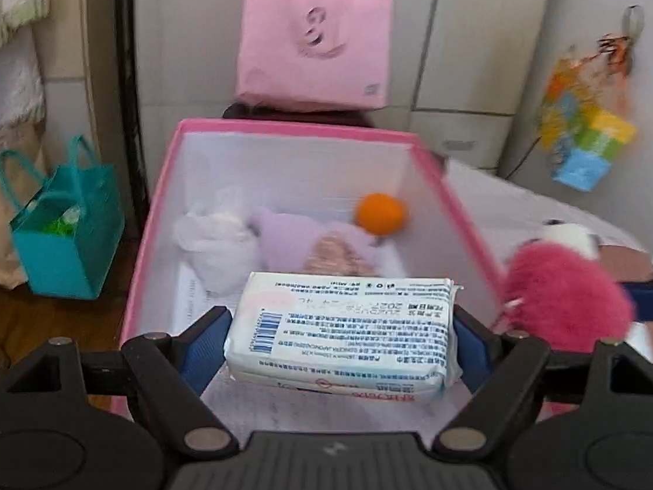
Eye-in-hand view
**Question:** In this photo, would you say the orange ball is down or up from the white tissue pack?
**Answer:** up

**Question:** Is the orange ball wider than a width of 0.03 m? Write 1 for yes and 0 for no.
**Answer:** 1

**Question:** If the gripper picked up the orange ball, would it bring it closer to the camera or farther from the camera to place it at the white tissue pack?
**Answer:** closer

